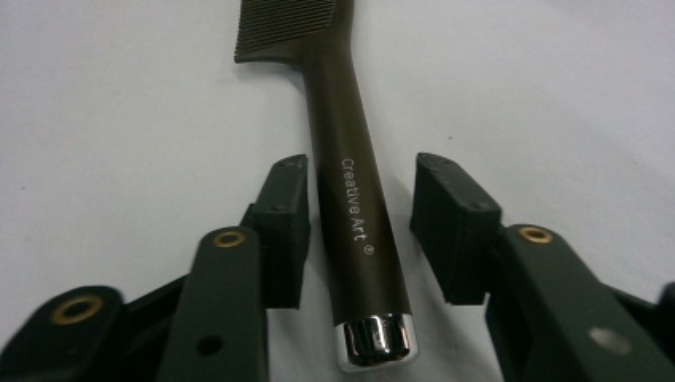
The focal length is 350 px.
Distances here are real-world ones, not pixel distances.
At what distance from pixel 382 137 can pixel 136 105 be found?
0.315 feet

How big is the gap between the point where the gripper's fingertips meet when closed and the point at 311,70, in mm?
54

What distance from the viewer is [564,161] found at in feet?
0.378

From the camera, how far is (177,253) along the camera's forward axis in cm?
10.5

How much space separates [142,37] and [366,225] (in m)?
0.137

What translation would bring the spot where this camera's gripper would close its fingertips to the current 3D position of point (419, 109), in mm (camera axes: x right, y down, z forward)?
(22, -37, 16)

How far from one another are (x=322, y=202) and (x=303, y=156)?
0.016 meters

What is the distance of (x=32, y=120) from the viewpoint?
133mm

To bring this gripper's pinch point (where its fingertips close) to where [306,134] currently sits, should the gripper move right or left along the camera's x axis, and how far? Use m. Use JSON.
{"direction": "left", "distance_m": 0.020}

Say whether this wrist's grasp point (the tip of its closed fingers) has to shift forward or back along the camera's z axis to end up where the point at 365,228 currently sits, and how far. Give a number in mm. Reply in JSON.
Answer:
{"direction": "back", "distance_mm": 26}

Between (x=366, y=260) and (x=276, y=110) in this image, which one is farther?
(x=276, y=110)

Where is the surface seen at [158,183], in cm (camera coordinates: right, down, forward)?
(-6.1, -0.2, 11.7)

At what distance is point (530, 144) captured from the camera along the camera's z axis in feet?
0.390

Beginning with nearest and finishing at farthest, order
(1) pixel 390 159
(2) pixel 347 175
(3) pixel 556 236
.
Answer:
1. (3) pixel 556 236
2. (2) pixel 347 175
3. (1) pixel 390 159

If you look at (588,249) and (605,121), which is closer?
(588,249)

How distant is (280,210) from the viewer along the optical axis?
0.233 ft

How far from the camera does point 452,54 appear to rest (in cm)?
14.0

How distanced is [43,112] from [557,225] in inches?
7.44

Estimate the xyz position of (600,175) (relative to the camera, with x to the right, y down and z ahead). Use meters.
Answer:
(0.086, -0.005, 0.112)

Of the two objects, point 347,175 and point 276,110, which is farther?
point 276,110

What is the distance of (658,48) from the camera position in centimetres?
13.8

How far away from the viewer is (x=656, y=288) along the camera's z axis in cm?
9.5

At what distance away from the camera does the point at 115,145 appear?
0.125 m

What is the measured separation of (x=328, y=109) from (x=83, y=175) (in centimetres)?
9.0

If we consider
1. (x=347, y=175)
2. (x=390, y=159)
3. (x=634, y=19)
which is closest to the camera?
(x=347, y=175)

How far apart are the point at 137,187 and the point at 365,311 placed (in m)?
0.088

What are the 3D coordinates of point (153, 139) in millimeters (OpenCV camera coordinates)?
(-67, -19, 126)
